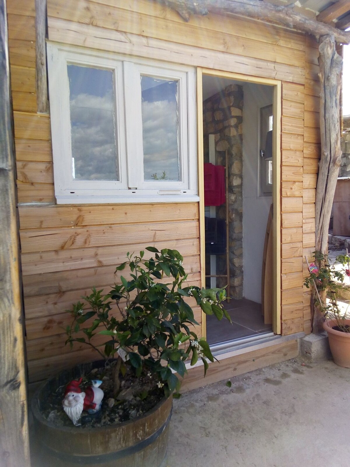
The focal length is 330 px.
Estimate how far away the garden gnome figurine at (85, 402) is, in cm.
170.9
